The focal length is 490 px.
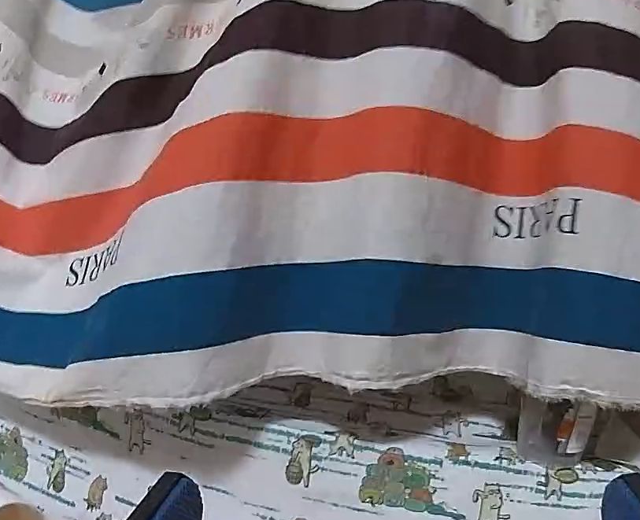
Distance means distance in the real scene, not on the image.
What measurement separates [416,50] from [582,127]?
0.172 meters

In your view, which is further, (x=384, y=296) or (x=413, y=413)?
(x=413, y=413)

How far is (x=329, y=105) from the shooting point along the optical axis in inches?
17.89

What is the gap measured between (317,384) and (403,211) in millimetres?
271

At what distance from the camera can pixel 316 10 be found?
1.489 ft

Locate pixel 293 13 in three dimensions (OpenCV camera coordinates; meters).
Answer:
(-0.035, -0.248, 0.442)

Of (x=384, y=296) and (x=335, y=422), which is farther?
(x=335, y=422)

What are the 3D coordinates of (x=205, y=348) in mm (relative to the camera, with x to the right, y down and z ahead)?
(-100, 72, 402)

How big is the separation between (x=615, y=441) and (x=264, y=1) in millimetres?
610

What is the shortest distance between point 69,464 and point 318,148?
0.460m

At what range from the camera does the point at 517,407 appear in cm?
55.8

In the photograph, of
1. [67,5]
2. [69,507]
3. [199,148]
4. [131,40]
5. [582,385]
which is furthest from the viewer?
[67,5]

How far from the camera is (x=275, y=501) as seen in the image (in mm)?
456

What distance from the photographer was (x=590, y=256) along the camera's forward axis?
0.375 meters

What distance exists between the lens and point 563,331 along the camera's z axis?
0.379 meters

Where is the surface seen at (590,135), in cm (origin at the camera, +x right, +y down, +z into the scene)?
(24.2, -12.5, 38.9)

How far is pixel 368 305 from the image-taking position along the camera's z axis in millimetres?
405

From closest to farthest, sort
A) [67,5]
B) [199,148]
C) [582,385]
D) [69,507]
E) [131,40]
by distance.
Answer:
[582,385] < [199,148] < [69,507] < [131,40] < [67,5]

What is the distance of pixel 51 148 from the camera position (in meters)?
0.574

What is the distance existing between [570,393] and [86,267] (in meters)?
0.517

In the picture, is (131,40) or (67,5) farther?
(67,5)

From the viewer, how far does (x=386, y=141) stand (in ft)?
1.386

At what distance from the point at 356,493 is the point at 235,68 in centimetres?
43.0
